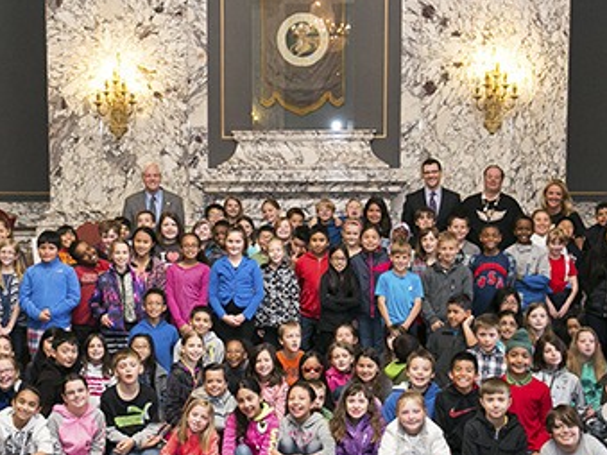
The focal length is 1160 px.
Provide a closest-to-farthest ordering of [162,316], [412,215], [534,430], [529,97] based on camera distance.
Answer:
[534,430] < [162,316] < [412,215] < [529,97]

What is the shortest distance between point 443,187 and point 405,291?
277cm

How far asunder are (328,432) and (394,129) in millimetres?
6340

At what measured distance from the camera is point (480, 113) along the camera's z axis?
518 inches

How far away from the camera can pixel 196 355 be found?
8.42 metres

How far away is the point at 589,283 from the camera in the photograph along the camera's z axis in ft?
33.8

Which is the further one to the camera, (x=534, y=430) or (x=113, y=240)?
(x=113, y=240)

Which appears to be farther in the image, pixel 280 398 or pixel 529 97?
pixel 529 97

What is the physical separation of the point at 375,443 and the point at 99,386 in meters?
2.18

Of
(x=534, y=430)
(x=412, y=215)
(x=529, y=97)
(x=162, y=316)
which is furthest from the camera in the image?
(x=529, y=97)

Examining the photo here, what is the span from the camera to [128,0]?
13154 mm

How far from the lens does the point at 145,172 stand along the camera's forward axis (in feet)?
36.9

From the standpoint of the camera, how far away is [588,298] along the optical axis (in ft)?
33.3

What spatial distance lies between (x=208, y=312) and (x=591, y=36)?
7.31 metres

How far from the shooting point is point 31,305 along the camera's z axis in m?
9.15

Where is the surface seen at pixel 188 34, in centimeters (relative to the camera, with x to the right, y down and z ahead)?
(-131, -219, 1324)

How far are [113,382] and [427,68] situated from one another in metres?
6.33

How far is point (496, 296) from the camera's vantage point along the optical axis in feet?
30.6

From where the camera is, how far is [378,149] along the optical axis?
526 inches

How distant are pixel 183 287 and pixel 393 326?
175cm

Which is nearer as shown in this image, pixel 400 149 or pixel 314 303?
pixel 314 303

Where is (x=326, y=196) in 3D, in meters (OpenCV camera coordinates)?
(0.26, -0.35, 13.11)

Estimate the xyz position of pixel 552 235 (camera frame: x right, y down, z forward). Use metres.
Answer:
(2.15, 0.07, 10.08)
